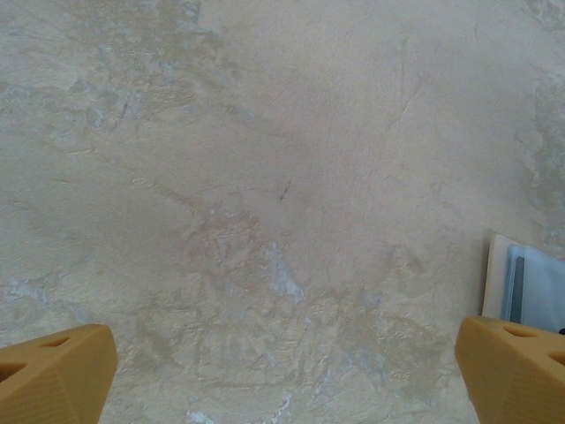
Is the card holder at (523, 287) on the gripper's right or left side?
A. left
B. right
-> B
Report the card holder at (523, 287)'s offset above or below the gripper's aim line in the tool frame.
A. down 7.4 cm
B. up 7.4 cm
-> A
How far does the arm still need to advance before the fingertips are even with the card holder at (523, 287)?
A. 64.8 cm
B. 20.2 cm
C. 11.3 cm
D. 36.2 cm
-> C
